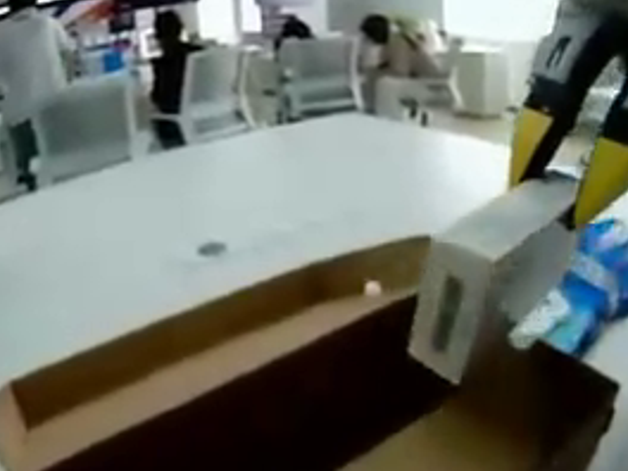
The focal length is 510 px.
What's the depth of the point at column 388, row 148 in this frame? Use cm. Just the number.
102.4
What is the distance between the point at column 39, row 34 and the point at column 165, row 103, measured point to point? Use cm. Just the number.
84.0
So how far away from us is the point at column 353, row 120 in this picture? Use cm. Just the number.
131.0
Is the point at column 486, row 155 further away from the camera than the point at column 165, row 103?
No
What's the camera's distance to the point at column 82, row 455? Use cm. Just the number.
21.3
